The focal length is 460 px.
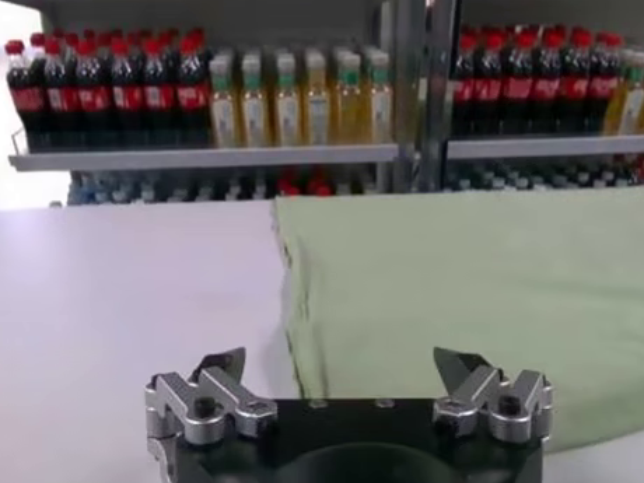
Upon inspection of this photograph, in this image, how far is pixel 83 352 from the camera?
0.330 m

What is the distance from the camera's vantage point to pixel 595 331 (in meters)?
0.350

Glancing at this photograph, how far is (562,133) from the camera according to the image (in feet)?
3.792

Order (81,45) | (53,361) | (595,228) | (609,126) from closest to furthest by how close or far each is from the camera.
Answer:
(53,361) → (595,228) → (81,45) → (609,126)

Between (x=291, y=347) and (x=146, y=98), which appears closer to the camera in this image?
(x=291, y=347)

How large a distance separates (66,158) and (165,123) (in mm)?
240

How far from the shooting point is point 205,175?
52.88 inches

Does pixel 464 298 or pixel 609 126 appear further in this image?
pixel 609 126

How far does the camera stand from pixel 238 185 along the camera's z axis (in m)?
1.283

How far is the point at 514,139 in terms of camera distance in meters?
1.126

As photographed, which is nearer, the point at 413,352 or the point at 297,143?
the point at 413,352

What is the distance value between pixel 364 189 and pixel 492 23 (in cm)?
61.9

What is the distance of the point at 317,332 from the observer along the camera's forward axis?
1.148 ft

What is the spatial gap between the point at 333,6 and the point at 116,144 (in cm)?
69.4

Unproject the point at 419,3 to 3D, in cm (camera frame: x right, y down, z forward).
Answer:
(19.7, -48.3, 93.2)

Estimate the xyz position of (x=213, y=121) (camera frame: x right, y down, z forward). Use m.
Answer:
(-0.252, -0.279, 1.065)

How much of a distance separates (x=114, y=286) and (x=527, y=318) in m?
0.353

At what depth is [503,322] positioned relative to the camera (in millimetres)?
363

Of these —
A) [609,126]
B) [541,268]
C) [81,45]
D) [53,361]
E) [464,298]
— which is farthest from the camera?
[609,126]

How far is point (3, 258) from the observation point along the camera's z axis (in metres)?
0.449

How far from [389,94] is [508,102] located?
0.297 m

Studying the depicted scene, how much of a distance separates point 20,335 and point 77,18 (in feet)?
3.907

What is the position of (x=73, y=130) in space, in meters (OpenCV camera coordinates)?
(-0.570, -0.253, 1.043)
